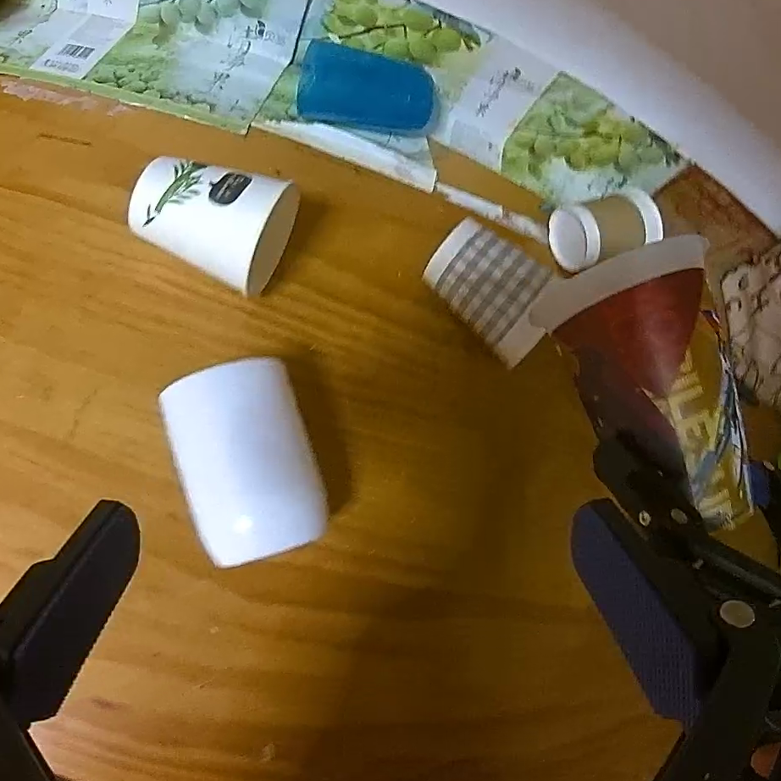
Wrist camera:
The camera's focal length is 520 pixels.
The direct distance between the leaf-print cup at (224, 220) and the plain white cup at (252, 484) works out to 13.3cm.
